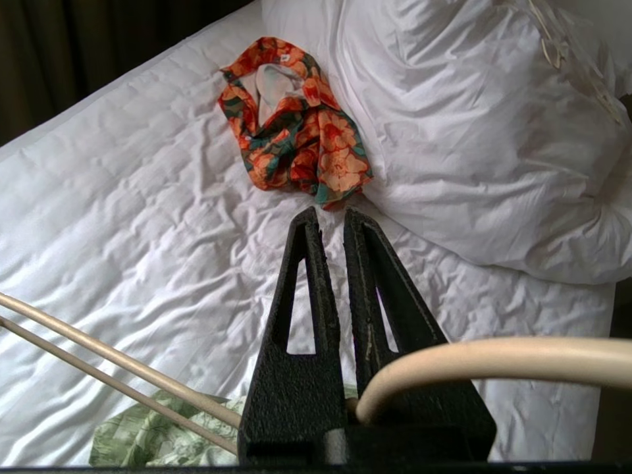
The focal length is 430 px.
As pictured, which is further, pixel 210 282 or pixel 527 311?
pixel 527 311

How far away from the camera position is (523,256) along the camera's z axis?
0.838 metres

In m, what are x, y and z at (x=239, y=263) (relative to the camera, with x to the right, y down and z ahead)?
(-0.136, 0.046, 0.746)

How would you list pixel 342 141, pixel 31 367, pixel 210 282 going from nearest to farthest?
pixel 31 367 < pixel 210 282 < pixel 342 141

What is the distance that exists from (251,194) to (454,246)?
0.420 meters

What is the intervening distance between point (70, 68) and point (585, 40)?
1.527 meters

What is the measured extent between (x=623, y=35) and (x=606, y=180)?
378mm

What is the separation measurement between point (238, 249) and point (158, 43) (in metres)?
1.345

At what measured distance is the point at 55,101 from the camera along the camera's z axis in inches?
57.84

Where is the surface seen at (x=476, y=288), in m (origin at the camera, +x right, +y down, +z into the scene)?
(0.318, 0.102, 0.853)

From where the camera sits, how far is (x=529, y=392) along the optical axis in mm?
759

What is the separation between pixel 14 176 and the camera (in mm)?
701

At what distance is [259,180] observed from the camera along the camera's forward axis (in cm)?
83.3

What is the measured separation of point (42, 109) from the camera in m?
1.413

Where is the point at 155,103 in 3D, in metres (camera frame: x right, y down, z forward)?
(-0.338, -0.281, 0.879)

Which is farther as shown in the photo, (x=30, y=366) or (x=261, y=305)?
(x=261, y=305)

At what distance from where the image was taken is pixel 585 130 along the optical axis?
2.701 feet

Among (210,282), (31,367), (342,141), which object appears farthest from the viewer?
(342,141)

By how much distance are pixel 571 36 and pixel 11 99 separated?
154.7 centimetres

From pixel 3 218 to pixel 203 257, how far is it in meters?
0.321

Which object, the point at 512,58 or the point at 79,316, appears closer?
the point at 79,316

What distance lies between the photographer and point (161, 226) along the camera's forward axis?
29.00 inches

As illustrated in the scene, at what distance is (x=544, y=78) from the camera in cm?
75.5
